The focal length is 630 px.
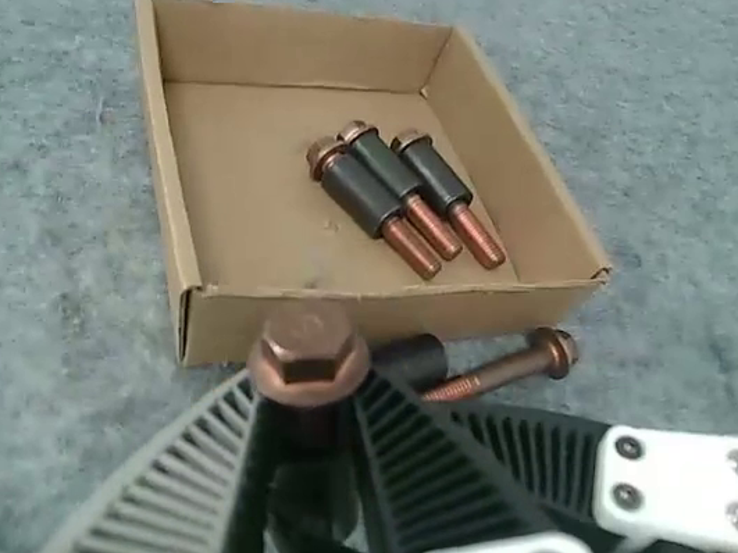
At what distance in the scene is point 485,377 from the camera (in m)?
0.225

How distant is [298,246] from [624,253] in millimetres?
161

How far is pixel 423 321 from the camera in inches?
8.67

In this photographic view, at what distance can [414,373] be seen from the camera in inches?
8.29

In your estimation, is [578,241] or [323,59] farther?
[323,59]

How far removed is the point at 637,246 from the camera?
12.16 inches

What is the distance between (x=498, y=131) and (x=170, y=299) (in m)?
0.164

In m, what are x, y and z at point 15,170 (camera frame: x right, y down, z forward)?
(-0.135, -0.041, 0.241)

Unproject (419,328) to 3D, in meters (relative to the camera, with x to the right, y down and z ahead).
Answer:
(0.018, 0.019, 0.225)

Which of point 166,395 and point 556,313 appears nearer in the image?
point 166,395

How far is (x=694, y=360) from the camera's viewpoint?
27.1 cm

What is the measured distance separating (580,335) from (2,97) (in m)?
0.262

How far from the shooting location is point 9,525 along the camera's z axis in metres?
0.164

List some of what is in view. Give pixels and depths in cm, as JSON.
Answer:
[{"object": "upright bolt", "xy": [309, 350], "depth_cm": 10.7}]

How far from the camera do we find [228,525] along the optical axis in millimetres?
83

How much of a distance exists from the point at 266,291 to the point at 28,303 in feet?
0.272

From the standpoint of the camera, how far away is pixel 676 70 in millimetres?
448

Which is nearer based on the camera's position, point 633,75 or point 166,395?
point 166,395
